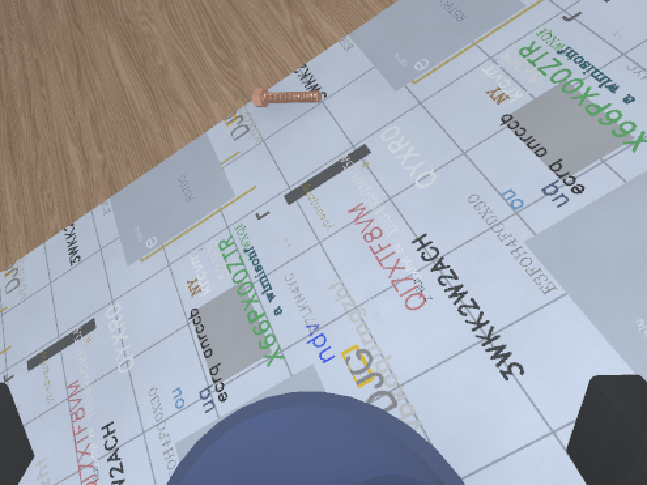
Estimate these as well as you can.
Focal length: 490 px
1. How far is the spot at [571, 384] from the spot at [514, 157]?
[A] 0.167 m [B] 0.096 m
B
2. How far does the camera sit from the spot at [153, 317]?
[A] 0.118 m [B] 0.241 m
B
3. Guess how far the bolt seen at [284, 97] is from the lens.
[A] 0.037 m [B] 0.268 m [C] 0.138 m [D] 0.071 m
B
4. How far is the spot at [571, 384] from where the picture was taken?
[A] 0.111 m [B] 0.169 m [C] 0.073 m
B
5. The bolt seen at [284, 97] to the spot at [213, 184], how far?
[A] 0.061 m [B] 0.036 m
A
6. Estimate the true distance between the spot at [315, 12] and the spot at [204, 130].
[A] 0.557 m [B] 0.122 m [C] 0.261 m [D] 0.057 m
A
